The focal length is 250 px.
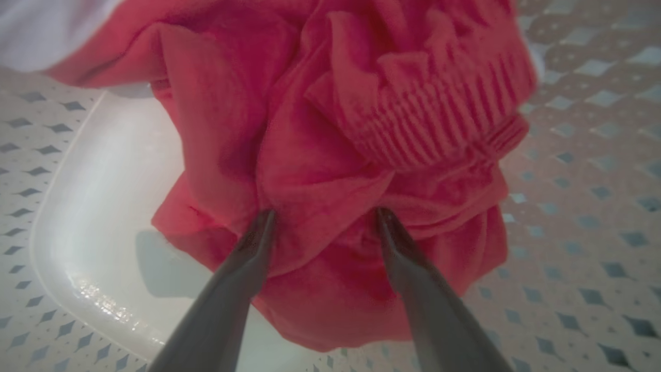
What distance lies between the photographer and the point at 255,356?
20.0cm

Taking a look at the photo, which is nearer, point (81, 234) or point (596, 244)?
point (596, 244)

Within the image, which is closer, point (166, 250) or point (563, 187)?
point (563, 187)

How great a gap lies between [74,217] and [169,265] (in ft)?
0.202

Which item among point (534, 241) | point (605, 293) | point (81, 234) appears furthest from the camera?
point (81, 234)

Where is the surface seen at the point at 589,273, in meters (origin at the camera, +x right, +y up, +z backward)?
(0.098, -0.036, -0.090)

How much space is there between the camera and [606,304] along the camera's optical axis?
84 mm

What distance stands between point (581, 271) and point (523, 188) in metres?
0.037

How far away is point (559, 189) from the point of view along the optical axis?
94mm

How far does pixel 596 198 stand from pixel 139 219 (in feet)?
0.735

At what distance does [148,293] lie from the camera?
0.574ft

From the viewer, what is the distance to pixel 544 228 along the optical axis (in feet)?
0.342

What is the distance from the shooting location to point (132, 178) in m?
0.144

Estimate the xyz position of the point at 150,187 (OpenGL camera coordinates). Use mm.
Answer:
(-106, -5, -149)

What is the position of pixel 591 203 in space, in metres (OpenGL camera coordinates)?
(0.092, -0.009, -0.085)

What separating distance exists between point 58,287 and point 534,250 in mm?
270

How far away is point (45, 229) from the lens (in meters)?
0.137

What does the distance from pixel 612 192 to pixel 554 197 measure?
20 mm

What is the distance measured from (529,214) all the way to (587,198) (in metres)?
0.026

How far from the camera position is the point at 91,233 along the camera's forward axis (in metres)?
0.152

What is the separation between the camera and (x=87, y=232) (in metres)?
0.151

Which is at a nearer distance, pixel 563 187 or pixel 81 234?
pixel 563 187

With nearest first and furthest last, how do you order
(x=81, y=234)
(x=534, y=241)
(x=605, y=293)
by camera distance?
(x=605, y=293) → (x=534, y=241) → (x=81, y=234)
